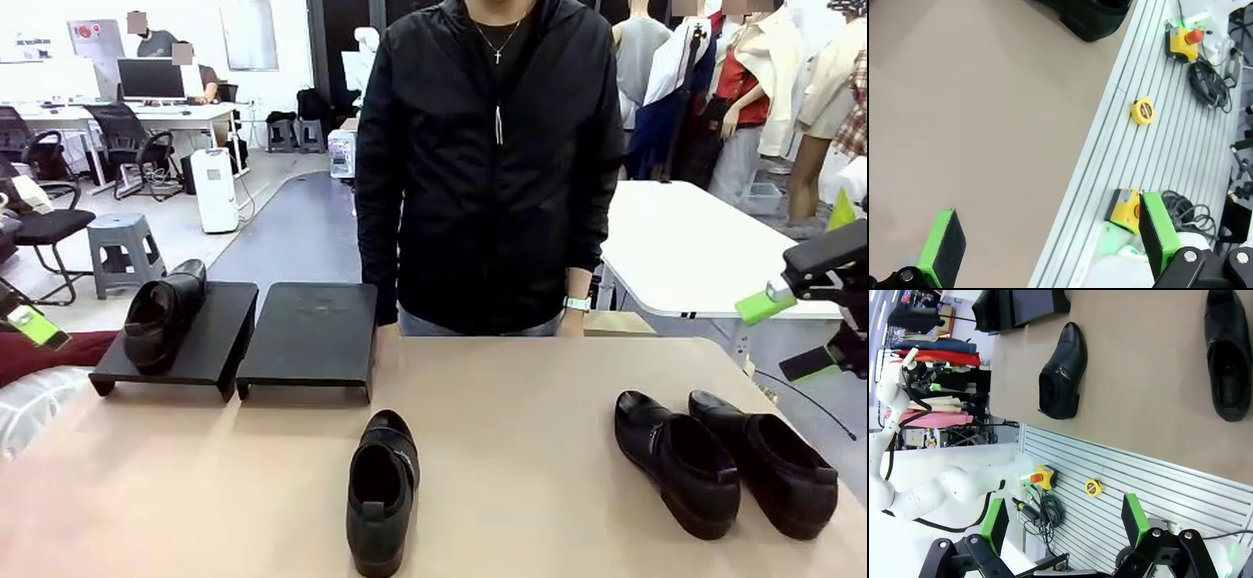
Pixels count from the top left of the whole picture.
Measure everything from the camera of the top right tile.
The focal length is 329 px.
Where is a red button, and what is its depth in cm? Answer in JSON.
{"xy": [1198, 35], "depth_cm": 78.3}
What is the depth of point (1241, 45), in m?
2.692
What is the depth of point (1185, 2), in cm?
88.5
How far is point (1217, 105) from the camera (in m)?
0.875
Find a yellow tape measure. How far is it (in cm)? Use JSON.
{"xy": [1143, 112], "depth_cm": 73.2}
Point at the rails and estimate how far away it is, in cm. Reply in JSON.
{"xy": [1116, 166], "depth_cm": 68.8}
